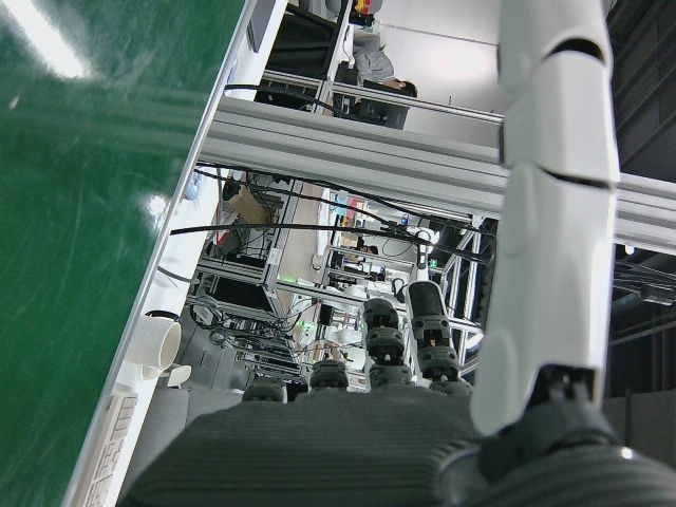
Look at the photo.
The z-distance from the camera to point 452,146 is 47.5 cm.
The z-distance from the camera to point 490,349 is 7.0 cm.
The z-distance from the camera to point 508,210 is 7.2 cm.
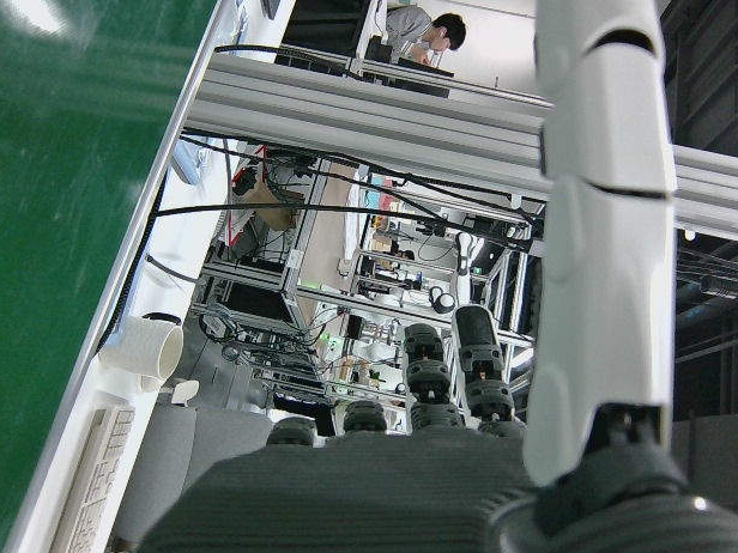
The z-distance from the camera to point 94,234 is 23.7 cm.
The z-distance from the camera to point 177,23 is 27.1 cm.
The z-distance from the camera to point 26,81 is 17.4 cm.
